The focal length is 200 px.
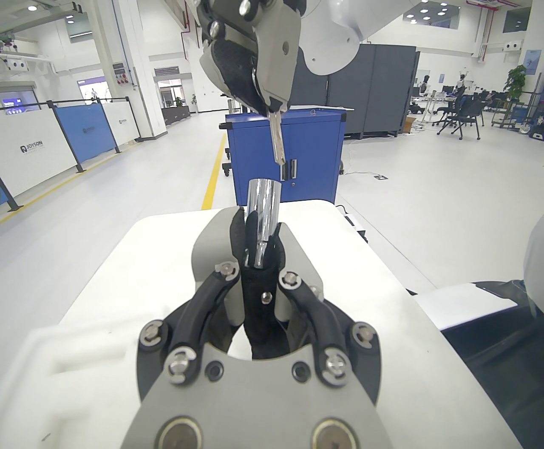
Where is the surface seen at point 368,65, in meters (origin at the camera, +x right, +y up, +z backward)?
(1.887, 2.844, -3.376)

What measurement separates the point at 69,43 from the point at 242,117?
6651mm

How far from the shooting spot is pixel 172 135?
582.6cm

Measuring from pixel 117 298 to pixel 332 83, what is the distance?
171.73 inches

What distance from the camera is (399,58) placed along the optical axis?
11.036ft

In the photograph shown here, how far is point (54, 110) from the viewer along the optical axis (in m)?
3.027

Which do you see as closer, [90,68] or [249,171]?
[249,171]

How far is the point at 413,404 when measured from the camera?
0.673 feet

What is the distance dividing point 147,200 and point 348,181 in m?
2.328

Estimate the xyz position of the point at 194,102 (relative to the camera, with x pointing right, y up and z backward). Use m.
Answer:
(-2.169, 4.162, -6.594)

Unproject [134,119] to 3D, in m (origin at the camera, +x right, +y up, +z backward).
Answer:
(-3.282, 2.844, -5.151)

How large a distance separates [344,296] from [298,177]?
95.1 cm

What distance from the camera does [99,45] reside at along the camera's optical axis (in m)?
3.910

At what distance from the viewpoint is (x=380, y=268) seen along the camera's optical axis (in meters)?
0.386

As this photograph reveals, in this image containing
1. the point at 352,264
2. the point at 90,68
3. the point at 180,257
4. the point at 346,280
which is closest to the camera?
the point at 346,280

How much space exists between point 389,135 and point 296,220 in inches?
189.04

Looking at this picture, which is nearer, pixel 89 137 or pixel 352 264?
pixel 352 264

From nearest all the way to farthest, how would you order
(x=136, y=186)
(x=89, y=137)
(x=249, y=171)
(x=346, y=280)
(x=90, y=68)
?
(x=346, y=280) < (x=249, y=171) < (x=136, y=186) < (x=89, y=137) < (x=90, y=68)

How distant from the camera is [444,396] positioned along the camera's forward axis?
8.13 inches

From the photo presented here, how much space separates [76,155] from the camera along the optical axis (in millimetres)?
3492

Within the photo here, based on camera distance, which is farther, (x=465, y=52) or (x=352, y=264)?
(x=465, y=52)

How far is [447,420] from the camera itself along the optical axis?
186mm

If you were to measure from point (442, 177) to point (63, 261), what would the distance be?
12.473 ft
